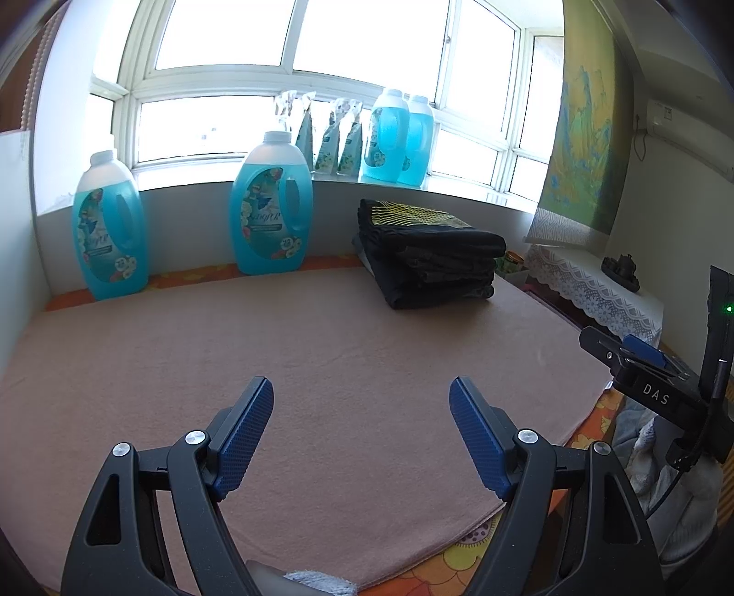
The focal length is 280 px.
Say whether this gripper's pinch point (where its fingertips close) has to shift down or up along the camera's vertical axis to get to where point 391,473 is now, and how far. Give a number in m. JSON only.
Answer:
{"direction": "down", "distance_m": 0.115}

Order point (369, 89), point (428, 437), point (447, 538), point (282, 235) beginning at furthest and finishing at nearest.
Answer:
1. point (369, 89)
2. point (282, 235)
3. point (428, 437)
4. point (447, 538)

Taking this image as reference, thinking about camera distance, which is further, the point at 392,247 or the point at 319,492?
the point at 392,247

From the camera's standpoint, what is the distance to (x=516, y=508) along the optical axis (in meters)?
0.046

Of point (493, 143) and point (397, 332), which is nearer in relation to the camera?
point (397, 332)

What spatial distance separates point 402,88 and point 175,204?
1.328 metres

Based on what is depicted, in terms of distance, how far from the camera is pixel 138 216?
36.7cm

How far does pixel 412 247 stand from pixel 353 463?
0.326 meters

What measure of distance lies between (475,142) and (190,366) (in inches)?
74.96

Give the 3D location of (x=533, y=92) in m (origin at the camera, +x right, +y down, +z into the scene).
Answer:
(1.230, -1.541, 1.315)

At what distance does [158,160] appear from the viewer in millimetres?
841

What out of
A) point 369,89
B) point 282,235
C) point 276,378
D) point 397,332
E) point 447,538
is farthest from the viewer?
point 369,89

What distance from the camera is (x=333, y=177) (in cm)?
62.5

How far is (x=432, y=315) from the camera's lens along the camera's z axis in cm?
48.2

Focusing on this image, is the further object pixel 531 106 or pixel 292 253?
pixel 531 106

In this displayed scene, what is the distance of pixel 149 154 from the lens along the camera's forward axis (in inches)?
32.17

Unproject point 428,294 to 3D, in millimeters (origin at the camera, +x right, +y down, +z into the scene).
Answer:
(113, -20, 476)

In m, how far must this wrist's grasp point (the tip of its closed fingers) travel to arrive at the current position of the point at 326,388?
0.186

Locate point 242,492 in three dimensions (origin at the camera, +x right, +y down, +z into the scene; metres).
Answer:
(-0.098, 0.153, 0.179)

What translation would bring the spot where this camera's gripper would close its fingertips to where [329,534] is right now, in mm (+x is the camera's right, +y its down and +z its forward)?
(-25, 139, 31)

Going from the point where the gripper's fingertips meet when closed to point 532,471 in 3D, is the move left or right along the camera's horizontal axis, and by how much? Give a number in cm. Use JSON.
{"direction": "right", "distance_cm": 4.6}

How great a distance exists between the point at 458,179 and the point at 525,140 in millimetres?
683

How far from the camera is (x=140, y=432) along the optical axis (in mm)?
194

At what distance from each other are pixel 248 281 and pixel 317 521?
415 millimetres

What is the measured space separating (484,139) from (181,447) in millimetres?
1990

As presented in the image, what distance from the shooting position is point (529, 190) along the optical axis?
159.6 cm

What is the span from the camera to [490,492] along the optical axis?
202 mm
